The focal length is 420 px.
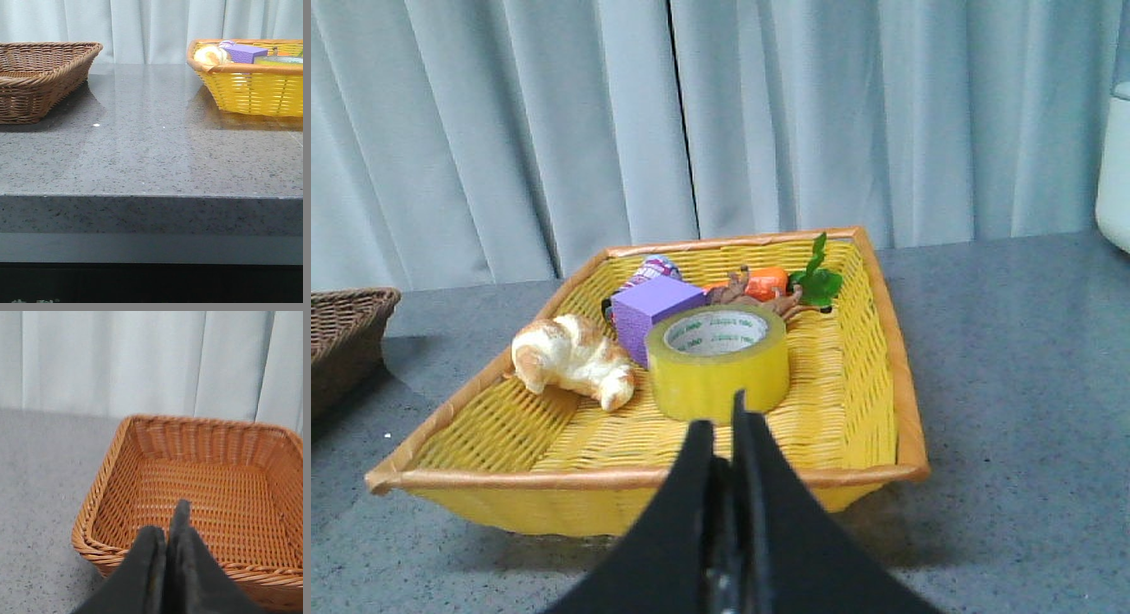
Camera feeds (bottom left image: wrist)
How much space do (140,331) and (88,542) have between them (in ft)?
1.697

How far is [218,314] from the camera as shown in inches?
27.95

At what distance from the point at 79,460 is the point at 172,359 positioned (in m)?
0.273

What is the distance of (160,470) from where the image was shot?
1.880ft

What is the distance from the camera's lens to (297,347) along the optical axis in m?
0.726

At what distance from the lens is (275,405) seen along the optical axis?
2.533 feet

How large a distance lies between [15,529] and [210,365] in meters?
0.456

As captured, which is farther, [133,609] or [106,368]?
[106,368]

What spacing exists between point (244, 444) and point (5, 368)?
1.473 ft

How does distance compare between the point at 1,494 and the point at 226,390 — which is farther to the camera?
the point at 226,390

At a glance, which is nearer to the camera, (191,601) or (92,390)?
(191,601)

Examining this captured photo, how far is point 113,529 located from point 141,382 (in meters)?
0.429

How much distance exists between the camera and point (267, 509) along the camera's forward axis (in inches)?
19.49

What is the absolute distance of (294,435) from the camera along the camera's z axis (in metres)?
0.570

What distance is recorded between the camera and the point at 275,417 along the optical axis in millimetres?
783

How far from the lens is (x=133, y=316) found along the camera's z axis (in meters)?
0.737

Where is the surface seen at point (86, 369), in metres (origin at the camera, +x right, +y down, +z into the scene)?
(-0.117, -0.167, 0.770)

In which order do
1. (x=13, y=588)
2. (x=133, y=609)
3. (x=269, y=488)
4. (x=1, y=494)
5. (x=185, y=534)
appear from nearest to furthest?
1. (x=133, y=609)
2. (x=185, y=534)
3. (x=13, y=588)
4. (x=1, y=494)
5. (x=269, y=488)

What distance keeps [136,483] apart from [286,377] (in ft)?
1.268

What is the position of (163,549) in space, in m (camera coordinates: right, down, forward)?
(0.003, 0.023, 0.114)

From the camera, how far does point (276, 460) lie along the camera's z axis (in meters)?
0.567

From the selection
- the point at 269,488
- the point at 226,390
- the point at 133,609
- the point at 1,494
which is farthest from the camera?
the point at 226,390

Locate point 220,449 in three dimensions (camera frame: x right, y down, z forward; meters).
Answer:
(0.099, -0.019, 0.605)
